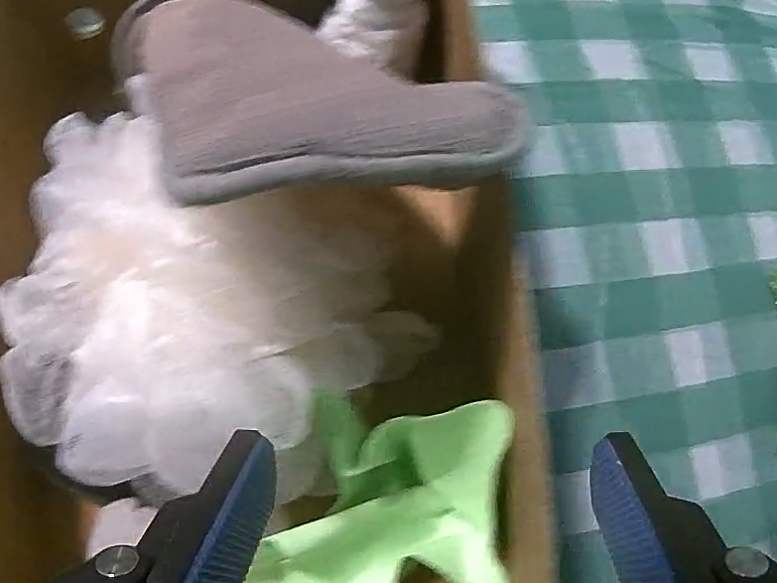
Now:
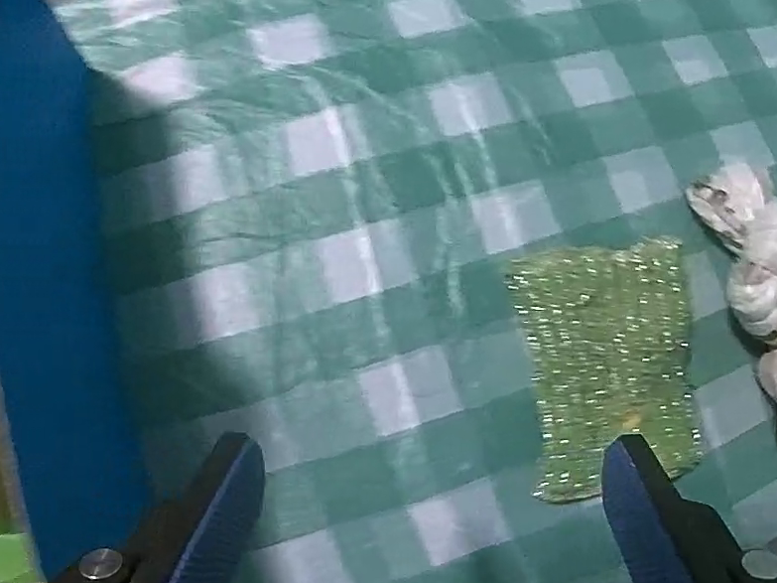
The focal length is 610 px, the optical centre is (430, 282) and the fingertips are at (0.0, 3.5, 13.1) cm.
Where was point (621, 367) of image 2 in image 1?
out of view
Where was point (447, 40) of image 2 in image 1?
[729, 89]
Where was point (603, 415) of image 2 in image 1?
out of view
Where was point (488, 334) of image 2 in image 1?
[756, 320]
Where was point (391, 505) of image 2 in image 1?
[679, 444]
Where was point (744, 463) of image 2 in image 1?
out of view
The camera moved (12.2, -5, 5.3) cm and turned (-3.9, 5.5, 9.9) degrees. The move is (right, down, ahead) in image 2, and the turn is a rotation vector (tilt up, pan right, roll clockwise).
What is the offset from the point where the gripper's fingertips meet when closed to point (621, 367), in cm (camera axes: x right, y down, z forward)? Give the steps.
Match in image 1: out of view, so can't triangulate
Estimated depth ≈ 25.0 cm
Right of the camera ≈ 8.2 cm
Down from the camera ≈ 3.6 cm
Offset = (right, down, depth) - fingertips = (8.2, 3.6, 25.0) - (0.0, 3.5, 13.1) = (8.2, 0.1, 11.9) cm
If I closed now, would that point be between the fingertips? no
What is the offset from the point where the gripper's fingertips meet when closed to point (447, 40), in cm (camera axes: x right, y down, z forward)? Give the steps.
Match in image 1: (729, 89)
Lens distortion: too large to triangulate
Estimated depth ≈ 29.2 cm
Right of the camera ≈ 0.9 cm
Down from the camera ≈ -12.3 cm
Offset = (right, down, depth) - fingertips = (0.9, -12.3, 29.2) - (0.0, 3.5, 13.1) = (0.9, -15.8, 16.1) cm
If I closed now, would that point be between the fingertips? no
